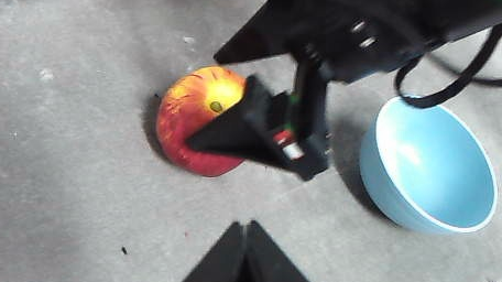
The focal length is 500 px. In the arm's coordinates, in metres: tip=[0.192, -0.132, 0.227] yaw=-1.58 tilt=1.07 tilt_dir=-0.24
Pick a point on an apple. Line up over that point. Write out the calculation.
Apple: pixel (198, 119)
Where the gripper would land: below the picture
Error right in the picture ~ 0.027 m
Error up in the picture ~ 0.151 m
Picture right, in the arm's axes = (cos(yaw), sin(yaw)) = (cos(-1.58), sin(-1.58)) = (-0.009, -1.000)
Picture up, in the arm's axes = (-sin(yaw), cos(yaw)) = (1.000, -0.009)
Move = error right * picture right + error up * picture up = 0.027 * (-0.009, -1.000) + 0.151 * (1.000, -0.009) = (0.151, -0.028) m
Target = tip + move = (0.192, -0.132) + (0.151, -0.028) = (0.343, -0.160) m
Distance to move = sqrt(0.151**2 + (-0.028)**2) = 0.154 m
Lined up already (within 0.02 m)? 0.154 >= 0.02, so no
